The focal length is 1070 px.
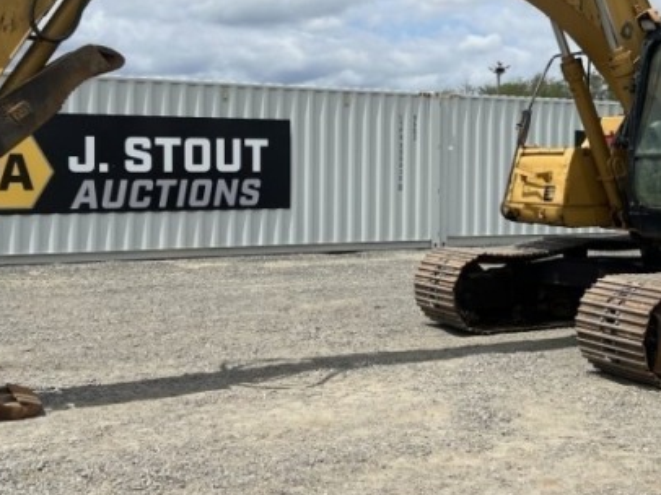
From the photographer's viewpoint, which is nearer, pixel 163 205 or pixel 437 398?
pixel 437 398

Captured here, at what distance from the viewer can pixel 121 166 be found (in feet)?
51.8

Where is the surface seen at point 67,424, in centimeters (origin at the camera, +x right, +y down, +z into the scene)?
(-158, 106, 664)

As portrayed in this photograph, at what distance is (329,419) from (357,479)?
1.18 m

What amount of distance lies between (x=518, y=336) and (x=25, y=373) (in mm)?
4277

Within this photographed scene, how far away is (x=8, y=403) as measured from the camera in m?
6.72

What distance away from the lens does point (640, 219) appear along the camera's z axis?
8681 mm

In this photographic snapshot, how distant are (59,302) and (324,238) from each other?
5.97 metres

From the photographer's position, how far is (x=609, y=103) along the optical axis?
33.8 feet

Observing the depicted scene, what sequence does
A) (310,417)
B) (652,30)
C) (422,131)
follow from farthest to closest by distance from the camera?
(422,131) → (652,30) → (310,417)

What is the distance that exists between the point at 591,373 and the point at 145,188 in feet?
30.8

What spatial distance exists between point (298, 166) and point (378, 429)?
427 inches

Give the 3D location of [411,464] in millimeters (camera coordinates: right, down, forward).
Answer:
(429, 1148, 5783)

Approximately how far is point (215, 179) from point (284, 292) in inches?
161

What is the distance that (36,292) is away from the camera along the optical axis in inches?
513

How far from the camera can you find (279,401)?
23.6 feet

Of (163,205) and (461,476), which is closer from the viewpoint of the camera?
(461,476)

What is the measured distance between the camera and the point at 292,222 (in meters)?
17.0

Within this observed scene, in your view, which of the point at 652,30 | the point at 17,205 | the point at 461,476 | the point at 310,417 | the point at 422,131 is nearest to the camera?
the point at 461,476

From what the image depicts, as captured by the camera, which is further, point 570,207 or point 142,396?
point 570,207

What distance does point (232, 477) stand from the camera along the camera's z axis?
18.2 ft

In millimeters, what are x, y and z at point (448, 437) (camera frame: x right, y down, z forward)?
(687, 1096, 6307)

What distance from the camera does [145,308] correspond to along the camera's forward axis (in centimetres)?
1165
